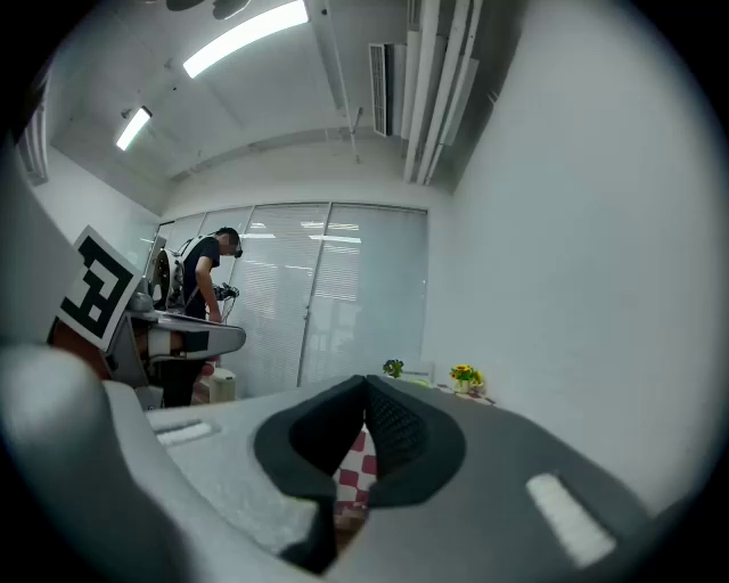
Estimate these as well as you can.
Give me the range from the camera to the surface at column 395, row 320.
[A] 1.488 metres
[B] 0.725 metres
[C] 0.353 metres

A

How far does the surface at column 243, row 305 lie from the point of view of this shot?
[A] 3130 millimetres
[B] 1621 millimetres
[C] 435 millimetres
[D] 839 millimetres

B

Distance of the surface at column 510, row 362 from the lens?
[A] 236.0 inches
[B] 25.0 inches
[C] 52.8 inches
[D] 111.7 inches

B

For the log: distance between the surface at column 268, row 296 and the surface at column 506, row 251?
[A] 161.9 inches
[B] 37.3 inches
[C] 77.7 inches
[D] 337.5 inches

C

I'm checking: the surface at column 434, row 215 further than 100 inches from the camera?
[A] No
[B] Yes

A

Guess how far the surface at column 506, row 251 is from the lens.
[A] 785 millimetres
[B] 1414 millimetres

A

